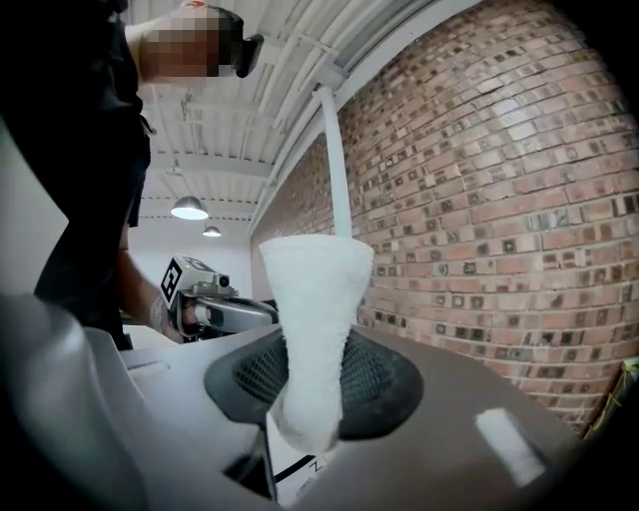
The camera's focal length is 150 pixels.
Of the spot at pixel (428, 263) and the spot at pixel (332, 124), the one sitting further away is the spot at pixel (332, 124).
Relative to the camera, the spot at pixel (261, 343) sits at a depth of 7 centimetres.
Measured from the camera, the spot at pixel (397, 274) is 68 centimetres away.
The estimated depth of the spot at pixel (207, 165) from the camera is 202 centimetres.
